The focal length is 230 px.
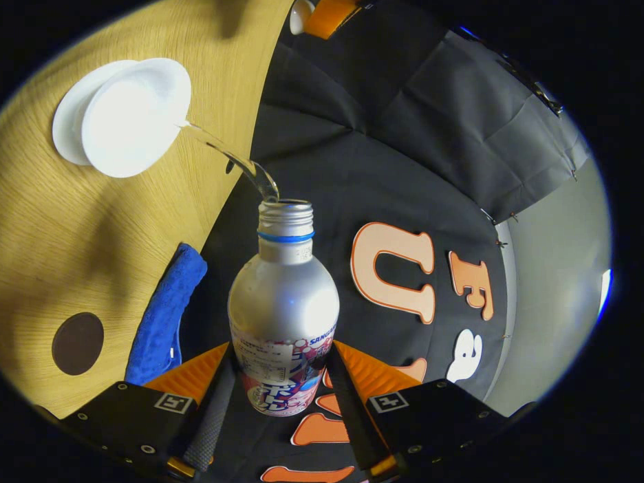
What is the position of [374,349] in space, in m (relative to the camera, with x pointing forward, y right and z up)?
(0.451, 0.135, -0.280)

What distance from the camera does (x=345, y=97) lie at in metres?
0.574

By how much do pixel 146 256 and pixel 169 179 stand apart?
131 mm

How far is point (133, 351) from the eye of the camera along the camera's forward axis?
225mm

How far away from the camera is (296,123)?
60.8 centimetres

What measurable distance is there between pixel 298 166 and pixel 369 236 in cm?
30.2

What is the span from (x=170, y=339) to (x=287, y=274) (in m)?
0.440

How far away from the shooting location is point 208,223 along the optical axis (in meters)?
0.473

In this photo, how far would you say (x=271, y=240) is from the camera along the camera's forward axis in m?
0.090

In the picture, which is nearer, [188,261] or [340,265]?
[188,261]

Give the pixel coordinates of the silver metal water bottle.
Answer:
(283, 311)

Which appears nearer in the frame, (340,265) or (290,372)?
(290,372)

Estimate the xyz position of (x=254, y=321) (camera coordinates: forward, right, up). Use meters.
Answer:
(0.084, -0.027, -0.039)

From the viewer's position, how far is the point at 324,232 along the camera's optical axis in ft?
1.825

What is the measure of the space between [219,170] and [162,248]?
23.1cm

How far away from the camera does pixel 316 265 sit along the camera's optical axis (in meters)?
0.101

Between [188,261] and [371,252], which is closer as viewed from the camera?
[188,261]

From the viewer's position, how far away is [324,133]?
646 millimetres
